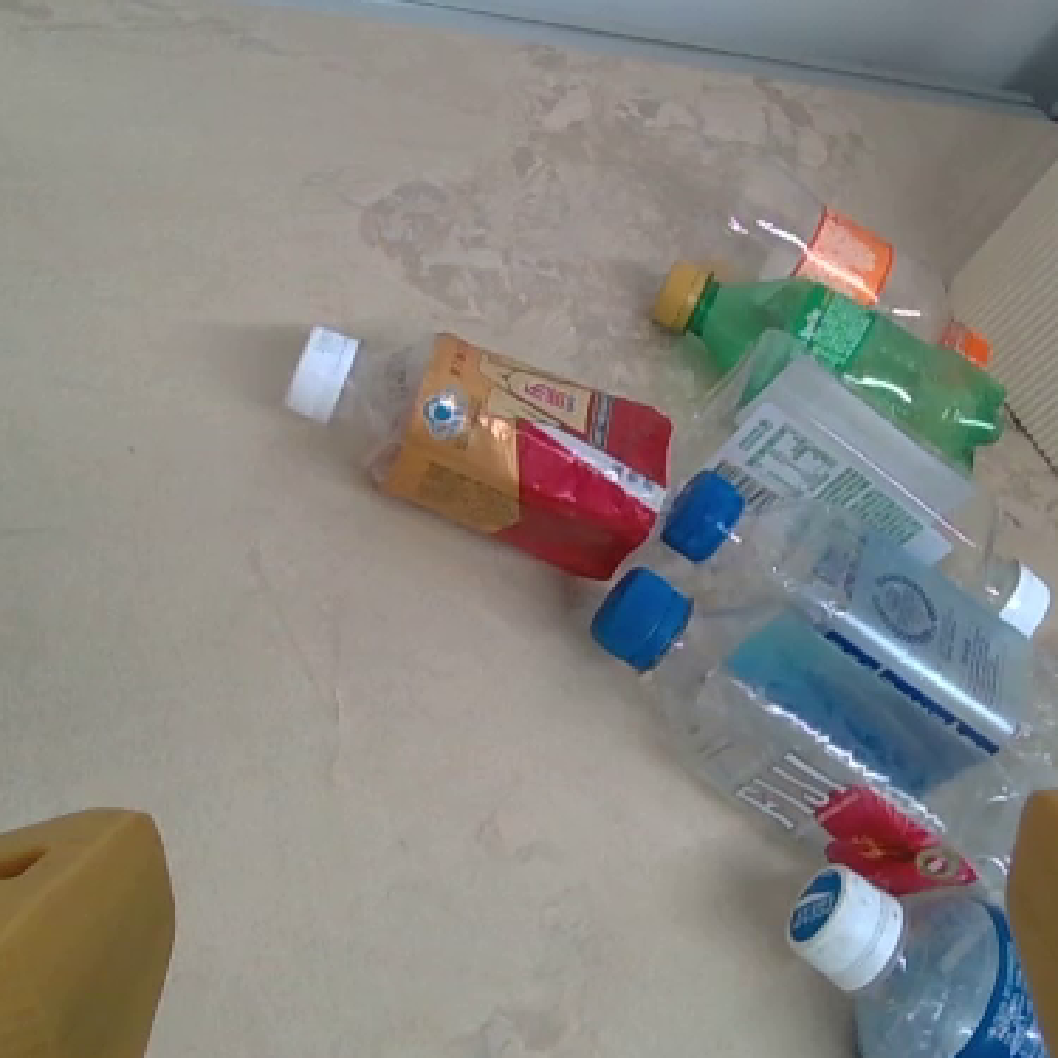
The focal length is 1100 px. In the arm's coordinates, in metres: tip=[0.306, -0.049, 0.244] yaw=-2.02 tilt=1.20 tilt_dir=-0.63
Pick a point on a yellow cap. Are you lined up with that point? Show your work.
Yellow cap: at (672, 308)
Where the gripper would land if lowered straight down: below the picture
Error right in the picture ≈ 0.140 m
Error up in the picture ≈ 0.333 m
Picture right, in the arm's axes = (cos(yaw), sin(yaw)) = (cos(-2.02), sin(-2.02)) = (-0.434, -0.901)
Picture up, in the arm's axes = (-sin(yaw), cos(yaw)) = (0.901, -0.434)
Move = error right * picture right + error up * picture up = 0.140 * (-0.434, -0.901) + 0.333 * (0.901, -0.434) = (0.239, -0.271) m
New position = tip + move = (0.306, -0.049) + (0.239, -0.271) = (0.545, -0.320) m
Distance to move = sqrt(0.239^2 + (-0.271)^2) = 0.361 m
Lined up (within 0.02 m)? 0.361 >= 0.02, so no
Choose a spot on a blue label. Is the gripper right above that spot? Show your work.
Blue label: at (816, 904)
Where the gripper would land if lowered straight down: below the picture
Error right in the picture ≈ 0.172 m
Error up in the picture ≈ 0.075 m
Picture right, in the arm's axes = (cos(yaw), sin(yaw)) = (cos(-2.02), sin(-2.02)) = (-0.434, -0.901)
Picture up, in the arm's axes = (-sin(yaw), cos(yaw)) = (0.901, -0.434)
Move = error right * picture right + error up * picture up = 0.172 * (-0.434, -0.901) + 0.075 * (0.901, -0.434) = (-0.007, -0.188) m
New position = tip + move = (0.306, -0.049) + (-0.007, -0.188) = (0.299, -0.237) m
Distance to move = sqrt((-0.007)^2 + (-0.188)^2) = 0.188 m
Lined up (within 0.02 m)? 0.188 >= 0.02, so no
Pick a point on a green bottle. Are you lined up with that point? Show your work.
Green bottle: at (935, 393)
Where the gripper would land if lowered straight down: below the picture
Error right in the picture ≈ 0.250 m
Error up in the picture ≈ 0.296 m
Picture right, in the arm's axes = (cos(yaw), sin(yaw)) = (cos(-2.02), sin(-2.02)) = (-0.434, -0.901)
Picture up, in the arm's axes = (-sin(yaw), cos(yaw)) = (0.901, -0.434)
Move = error right * picture right + error up * picture up = 0.250 * (-0.434, -0.901) + 0.296 * (0.901, -0.434) = (0.158, -0.354) m
New position = tip + move = (0.306, -0.049) + (0.158, -0.354) = (0.464, -0.403) m
Distance to move = sqrt(0.158^2 + (-0.354)^2) = 0.388 m
Lined up (within 0.02 m)? 0.388 >= 0.02, so no
